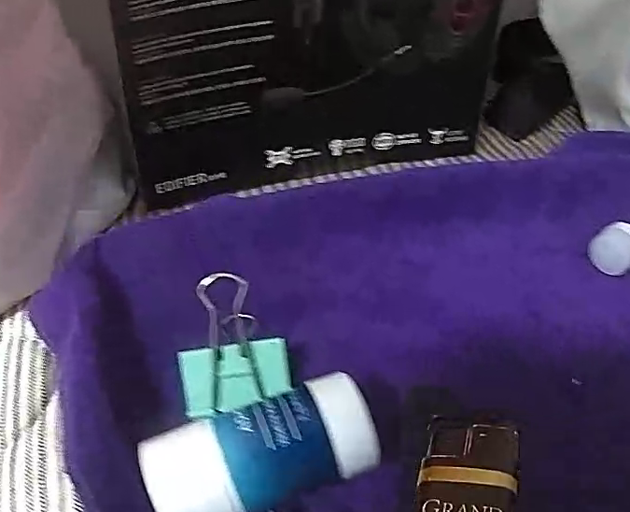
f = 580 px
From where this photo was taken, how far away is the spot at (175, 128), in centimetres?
Maybe 30.3 cm.
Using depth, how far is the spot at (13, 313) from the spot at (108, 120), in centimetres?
11.2 cm or so.
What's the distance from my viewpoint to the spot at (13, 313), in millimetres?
The spot at (13, 313) sits about 282 mm away.
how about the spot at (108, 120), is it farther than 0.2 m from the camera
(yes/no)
yes
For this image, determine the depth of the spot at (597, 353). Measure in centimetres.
Depth: 23.0 cm.
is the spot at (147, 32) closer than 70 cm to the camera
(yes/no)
yes
